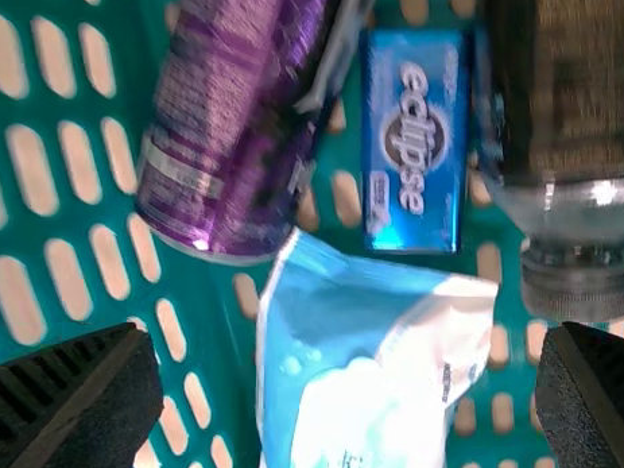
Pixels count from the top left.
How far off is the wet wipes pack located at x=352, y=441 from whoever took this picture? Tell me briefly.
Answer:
Close to 19.8 centimetres.
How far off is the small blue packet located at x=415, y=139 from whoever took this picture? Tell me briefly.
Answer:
Close to 18.5 centimetres.
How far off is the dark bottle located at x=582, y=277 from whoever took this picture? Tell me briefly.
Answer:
Close to 16.6 centimetres.
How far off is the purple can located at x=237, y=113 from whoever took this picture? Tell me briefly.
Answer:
Close to 15.6 centimetres.
